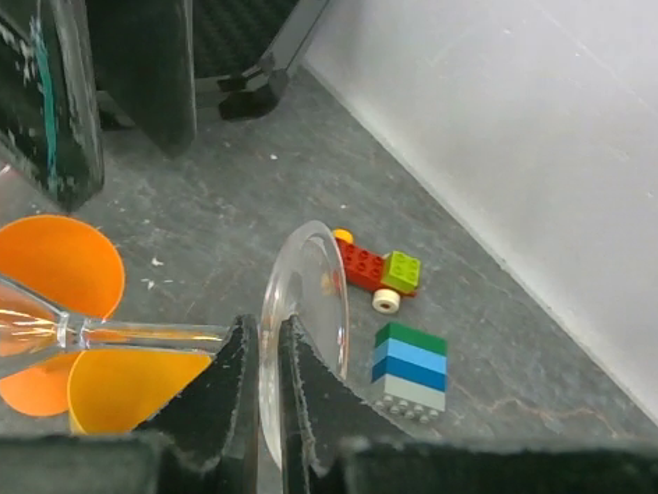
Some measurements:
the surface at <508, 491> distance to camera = 3.3 centimeters
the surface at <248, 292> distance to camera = 58.7 centimeters
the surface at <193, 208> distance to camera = 61.1 centimeters
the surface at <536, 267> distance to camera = 75.5 centimeters
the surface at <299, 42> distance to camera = 54.3 centimeters
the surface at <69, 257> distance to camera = 38.3 centimeters
